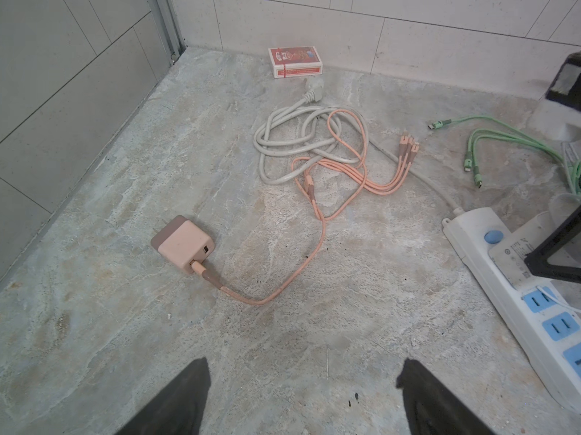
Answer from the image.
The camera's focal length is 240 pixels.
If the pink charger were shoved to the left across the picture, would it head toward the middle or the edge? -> the edge
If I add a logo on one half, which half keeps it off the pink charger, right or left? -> right
